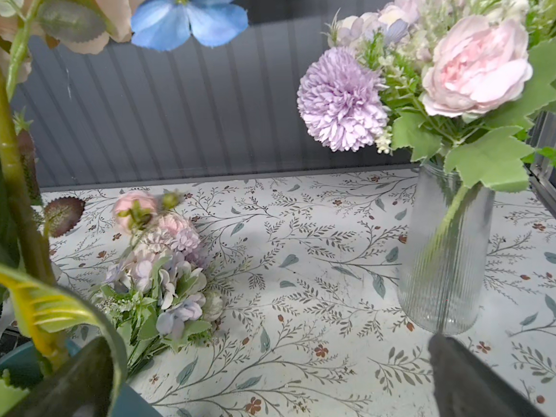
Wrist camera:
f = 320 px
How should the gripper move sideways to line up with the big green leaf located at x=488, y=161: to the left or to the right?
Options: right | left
right
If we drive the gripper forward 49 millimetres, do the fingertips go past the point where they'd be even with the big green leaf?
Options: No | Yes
No
